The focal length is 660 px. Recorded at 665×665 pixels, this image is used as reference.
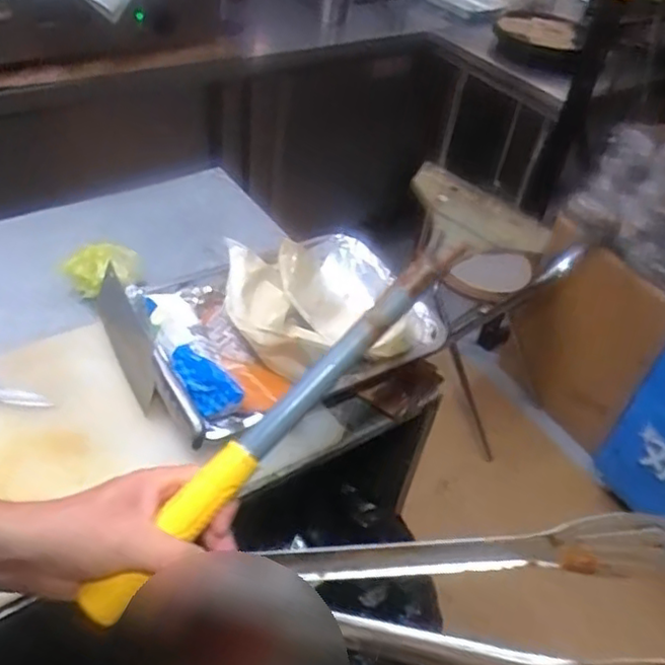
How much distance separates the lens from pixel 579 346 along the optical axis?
173.3 centimetres

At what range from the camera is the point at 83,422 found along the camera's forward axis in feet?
2.447

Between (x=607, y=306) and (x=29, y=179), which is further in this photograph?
(x=607, y=306)

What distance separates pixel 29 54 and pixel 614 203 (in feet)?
4.023

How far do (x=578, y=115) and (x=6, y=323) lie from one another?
126.4 cm

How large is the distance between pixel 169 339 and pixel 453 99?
1135 millimetres

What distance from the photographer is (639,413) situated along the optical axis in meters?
1.451

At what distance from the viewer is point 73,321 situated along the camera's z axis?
0.830 m

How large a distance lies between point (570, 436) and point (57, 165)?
4.546 ft

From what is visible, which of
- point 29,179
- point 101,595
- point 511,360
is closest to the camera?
point 101,595

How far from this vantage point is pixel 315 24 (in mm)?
1630

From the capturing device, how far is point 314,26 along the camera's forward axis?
1637 mm

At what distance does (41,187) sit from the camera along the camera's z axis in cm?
140.2

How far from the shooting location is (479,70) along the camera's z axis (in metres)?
1.581

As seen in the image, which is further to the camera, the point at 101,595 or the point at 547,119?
the point at 547,119

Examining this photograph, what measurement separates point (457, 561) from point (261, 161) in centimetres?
127.4

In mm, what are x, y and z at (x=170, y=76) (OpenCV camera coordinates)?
(-366, -579, 1501)

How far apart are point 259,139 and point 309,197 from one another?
184mm

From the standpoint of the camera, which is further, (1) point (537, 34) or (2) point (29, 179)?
(1) point (537, 34)

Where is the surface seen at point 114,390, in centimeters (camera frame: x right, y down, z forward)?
(-25.5, 6.8, 77.3)

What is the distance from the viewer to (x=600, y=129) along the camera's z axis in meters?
1.515

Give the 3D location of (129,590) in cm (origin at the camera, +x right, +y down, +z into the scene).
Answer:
(-12.0, 15.2, 39.1)

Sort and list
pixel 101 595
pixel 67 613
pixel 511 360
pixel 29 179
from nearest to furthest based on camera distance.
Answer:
pixel 101 595 → pixel 67 613 → pixel 29 179 → pixel 511 360
